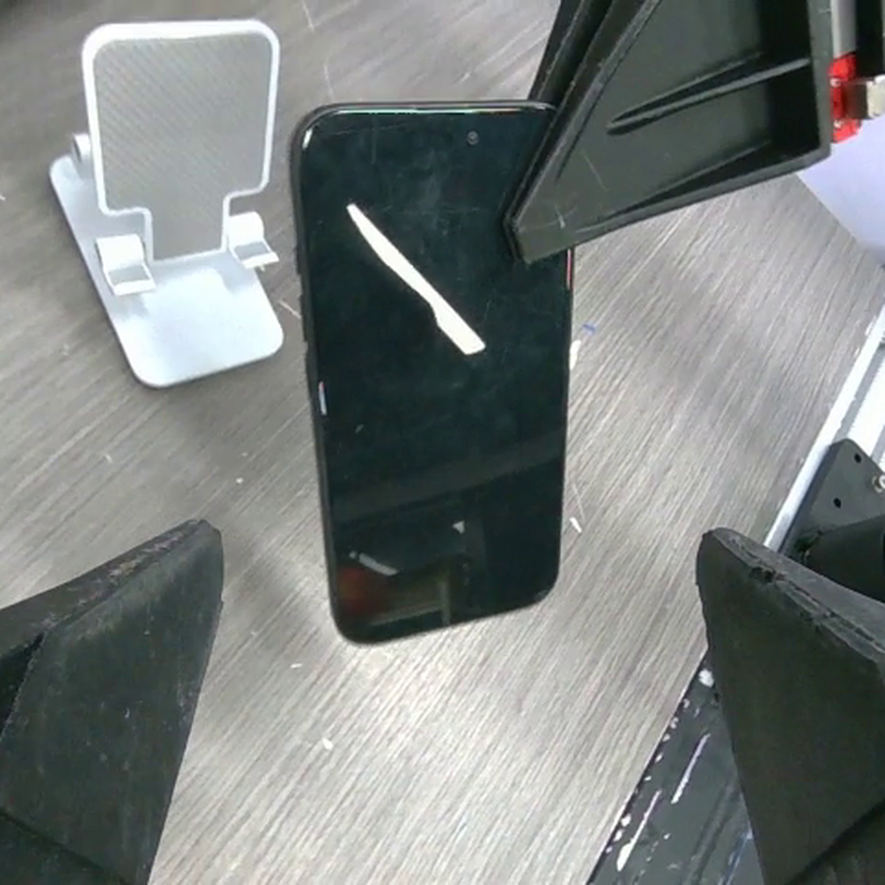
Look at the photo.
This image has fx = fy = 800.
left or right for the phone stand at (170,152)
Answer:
left
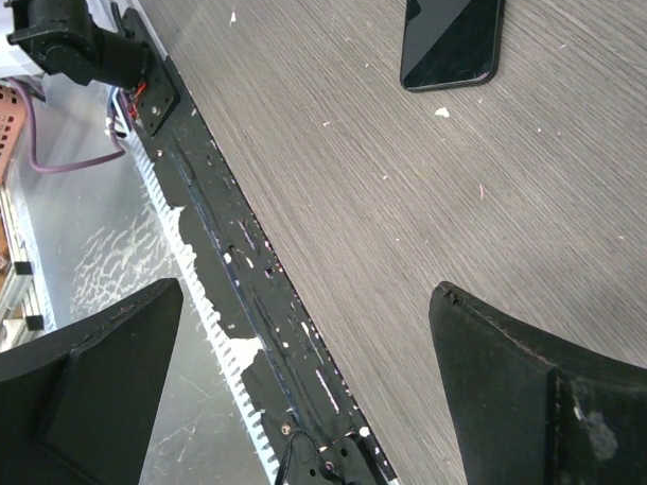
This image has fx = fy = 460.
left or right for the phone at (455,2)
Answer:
right
